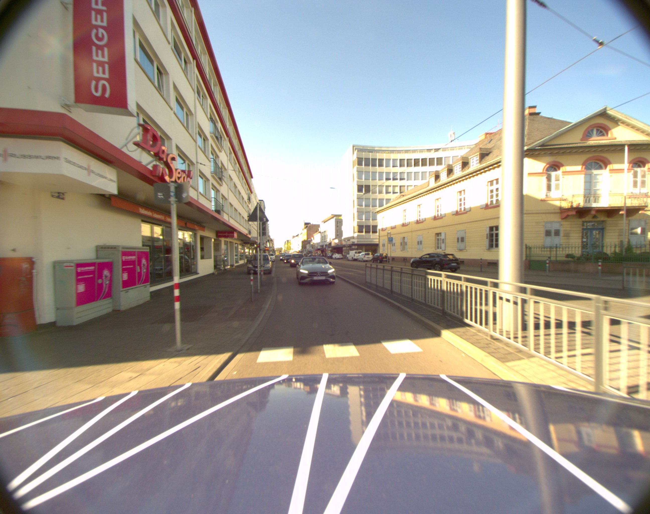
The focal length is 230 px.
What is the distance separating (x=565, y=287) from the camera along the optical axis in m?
10.2

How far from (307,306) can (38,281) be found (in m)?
5.89

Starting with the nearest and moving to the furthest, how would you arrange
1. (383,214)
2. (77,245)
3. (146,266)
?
(77,245)
(146,266)
(383,214)

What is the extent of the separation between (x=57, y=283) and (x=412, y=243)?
32.6 metres

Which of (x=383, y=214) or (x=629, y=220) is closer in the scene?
(x=629, y=220)

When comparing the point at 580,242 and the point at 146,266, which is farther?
the point at 580,242

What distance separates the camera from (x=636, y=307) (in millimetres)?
6312

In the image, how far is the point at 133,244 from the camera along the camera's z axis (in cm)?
744

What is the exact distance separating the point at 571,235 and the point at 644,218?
4.95 m

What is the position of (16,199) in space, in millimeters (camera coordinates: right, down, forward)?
(-5914, -1140, 4362)

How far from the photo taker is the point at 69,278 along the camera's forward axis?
476cm

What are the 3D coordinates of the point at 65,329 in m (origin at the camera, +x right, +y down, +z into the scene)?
(-5.44, 1.47, 4.76)

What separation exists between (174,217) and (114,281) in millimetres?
4999

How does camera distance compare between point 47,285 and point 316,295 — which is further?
point 316,295

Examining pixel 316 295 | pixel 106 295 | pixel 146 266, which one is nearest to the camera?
pixel 106 295

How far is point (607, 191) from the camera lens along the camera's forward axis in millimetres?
16746

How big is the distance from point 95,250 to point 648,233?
31348 millimetres

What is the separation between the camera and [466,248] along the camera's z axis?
899 inches

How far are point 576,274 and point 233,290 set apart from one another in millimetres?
20529

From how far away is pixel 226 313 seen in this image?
6.46 m

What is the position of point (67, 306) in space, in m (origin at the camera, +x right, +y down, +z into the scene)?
(-5.39, 0.99, 4.76)

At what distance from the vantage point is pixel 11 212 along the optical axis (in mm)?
4369

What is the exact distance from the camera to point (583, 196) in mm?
16952
